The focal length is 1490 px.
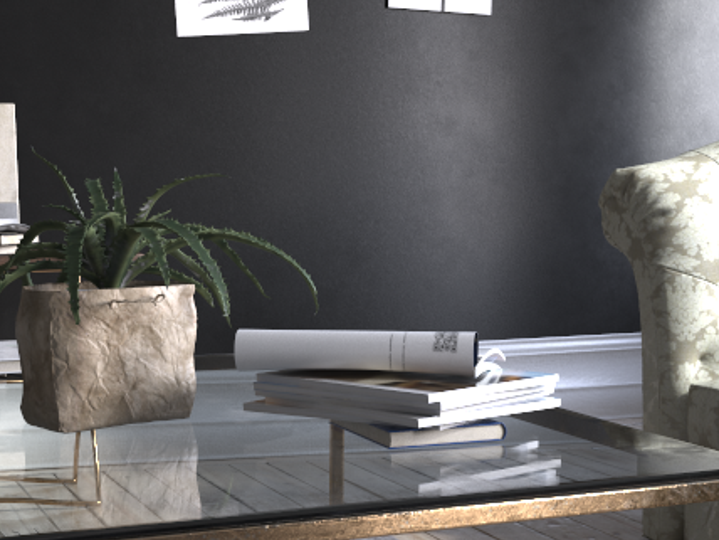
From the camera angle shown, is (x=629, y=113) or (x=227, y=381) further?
(x=629, y=113)

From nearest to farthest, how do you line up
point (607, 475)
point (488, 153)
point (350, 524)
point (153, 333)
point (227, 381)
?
1. point (350, 524)
2. point (607, 475)
3. point (153, 333)
4. point (227, 381)
5. point (488, 153)

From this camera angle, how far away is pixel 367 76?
208 inches

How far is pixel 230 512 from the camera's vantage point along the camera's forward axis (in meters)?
1.51

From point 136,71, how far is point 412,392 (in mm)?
3381

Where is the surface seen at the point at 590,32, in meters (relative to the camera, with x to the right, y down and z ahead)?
(0.87, -0.89, 5.59)

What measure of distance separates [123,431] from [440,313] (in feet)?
11.3

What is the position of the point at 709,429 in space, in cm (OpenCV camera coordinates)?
(82, 37, 344)

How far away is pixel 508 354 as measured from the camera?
5511 mm

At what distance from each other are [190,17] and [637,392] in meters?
2.20

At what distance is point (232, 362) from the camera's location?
2823 millimetres

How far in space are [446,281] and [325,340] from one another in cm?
351

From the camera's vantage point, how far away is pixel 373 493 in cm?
159

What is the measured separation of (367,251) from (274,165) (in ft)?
1.49

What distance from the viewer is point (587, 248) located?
18.5ft

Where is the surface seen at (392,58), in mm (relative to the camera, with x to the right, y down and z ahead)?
(118, -751, 5309)

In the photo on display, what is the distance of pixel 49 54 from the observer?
4.89m

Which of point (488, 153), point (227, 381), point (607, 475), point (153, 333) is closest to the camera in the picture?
point (607, 475)

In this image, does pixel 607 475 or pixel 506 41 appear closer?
pixel 607 475

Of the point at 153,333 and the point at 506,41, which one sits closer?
the point at 153,333

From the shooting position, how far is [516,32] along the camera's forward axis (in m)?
5.48

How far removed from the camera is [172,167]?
505 cm

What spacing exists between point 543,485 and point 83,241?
2.42ft
